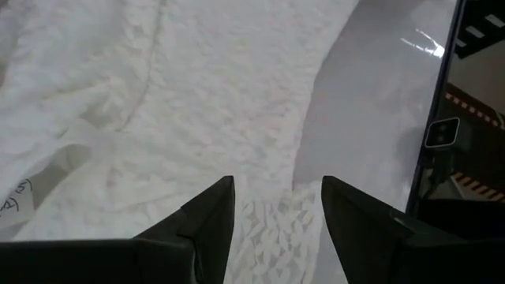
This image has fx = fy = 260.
sideways and up-down TCP shift to the handwritten paper tag @ (16, 209): left: 23.9 centimetres; down: 8.6 centimetres
TCP to the handwritten paper tag @ (16, 209) along tool axis: 11.0 centimetres
